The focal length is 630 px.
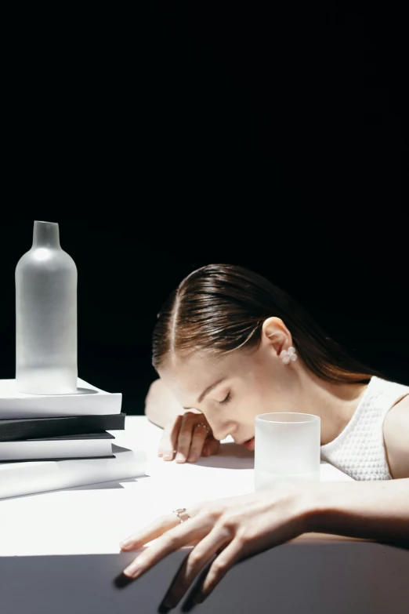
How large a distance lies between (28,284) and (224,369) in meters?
0.48

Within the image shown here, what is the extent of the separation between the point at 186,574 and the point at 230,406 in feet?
1.91

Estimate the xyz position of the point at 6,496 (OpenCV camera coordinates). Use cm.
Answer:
(-34, 33, 110)

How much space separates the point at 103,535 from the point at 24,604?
14 cm

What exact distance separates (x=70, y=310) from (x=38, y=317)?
7cm

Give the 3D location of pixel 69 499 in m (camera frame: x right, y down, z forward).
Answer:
(-0.23, 0.33, 1.10)

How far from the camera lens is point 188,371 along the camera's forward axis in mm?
1449

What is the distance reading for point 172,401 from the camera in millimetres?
1862

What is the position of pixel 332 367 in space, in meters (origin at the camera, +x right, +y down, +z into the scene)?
(0.32, 0.15, 1.58)

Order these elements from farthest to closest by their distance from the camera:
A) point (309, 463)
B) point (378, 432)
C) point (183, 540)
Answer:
point (378, 432)
point (309, 463)
point (183, 540)

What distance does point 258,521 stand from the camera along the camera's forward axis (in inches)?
35.5

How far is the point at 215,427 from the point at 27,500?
47 centimetres

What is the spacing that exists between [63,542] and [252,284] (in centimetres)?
86

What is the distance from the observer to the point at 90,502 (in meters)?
1.09

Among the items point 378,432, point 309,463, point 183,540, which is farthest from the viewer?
point 378,432

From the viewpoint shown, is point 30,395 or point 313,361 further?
point 313,361

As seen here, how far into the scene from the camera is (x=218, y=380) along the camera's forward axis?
4.71ft

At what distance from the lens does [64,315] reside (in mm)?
1252

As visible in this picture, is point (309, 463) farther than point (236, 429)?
No

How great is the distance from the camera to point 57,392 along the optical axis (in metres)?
1.24

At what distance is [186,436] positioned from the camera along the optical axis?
1491 millimetres

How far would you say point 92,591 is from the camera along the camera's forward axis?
88cm

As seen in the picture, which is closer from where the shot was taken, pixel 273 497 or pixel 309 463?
pixel 273 497
